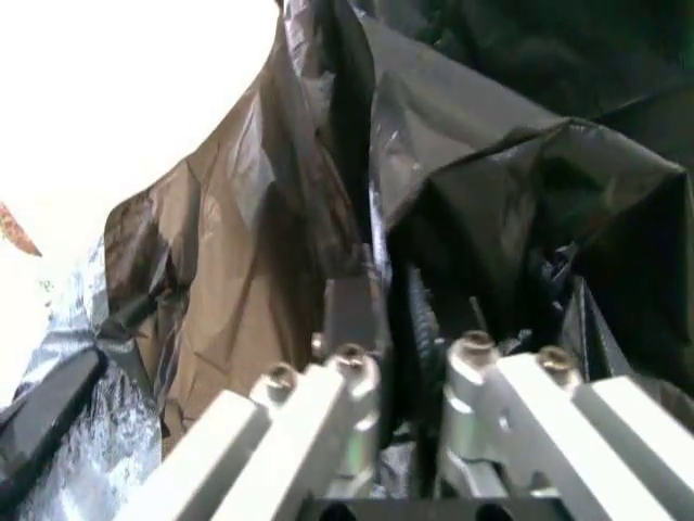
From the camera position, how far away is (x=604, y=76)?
171 millimetres

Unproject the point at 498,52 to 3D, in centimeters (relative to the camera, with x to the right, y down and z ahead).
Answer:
(8.1, -8.2, 18.1)

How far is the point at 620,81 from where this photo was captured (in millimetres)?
169

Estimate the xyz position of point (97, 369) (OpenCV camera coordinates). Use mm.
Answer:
(-89, 29, 126)

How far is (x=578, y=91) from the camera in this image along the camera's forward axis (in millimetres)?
177

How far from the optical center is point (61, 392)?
11.9 centimetres

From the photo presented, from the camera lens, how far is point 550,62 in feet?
0.579

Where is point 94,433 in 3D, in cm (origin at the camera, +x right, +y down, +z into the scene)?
(-8.8, 4.5, 12.3)

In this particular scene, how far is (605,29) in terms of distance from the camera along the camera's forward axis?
16.5cm

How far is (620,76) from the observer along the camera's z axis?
0.169 m

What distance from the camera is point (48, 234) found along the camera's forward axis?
0.490 meters

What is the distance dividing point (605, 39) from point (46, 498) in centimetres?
26.8

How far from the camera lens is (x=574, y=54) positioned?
6.79 inches
